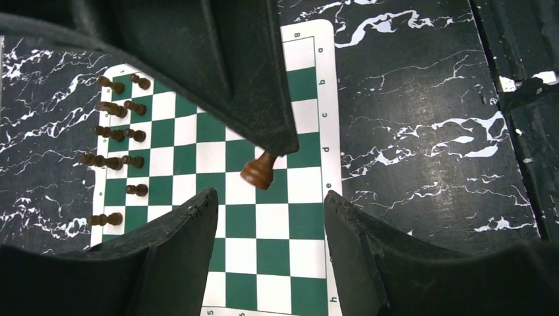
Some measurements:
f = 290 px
Please determine whether the spot at pixel (14, 98) is closer to the camera than the spot at pixel (258, 107). Yes or no?
Answer:
No
Compare the depth of the spot at pixel (46, 295) and the spot at pixel (247, 90); which is closer to the camera?
Answer:
Should be the spot at pixel (46, 295).
Work out how far the spot at pixel (502, 28) is from the camera's viewpoint.
Answer:
Looks like 262mm.
Distance of the spot at pixel (406, 120) from the lens?
Answer:
It's roughly 277mm from the lens.
